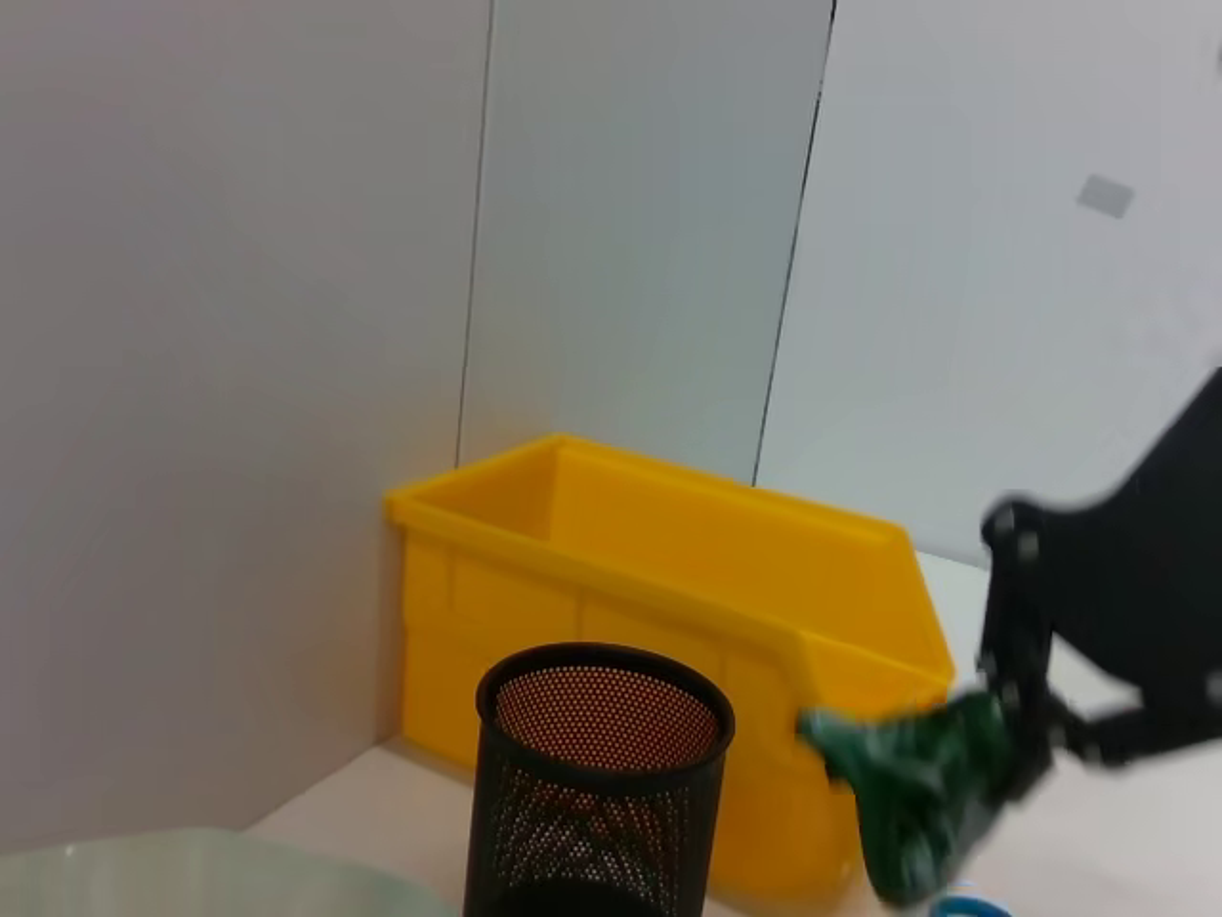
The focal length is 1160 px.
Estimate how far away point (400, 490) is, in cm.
48.0
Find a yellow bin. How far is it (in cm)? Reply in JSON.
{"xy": [736, 572], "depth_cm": 54.9}
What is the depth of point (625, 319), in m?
0.630
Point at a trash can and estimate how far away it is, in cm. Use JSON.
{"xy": [604, 740], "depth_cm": 41.1}
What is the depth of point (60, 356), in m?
0.324
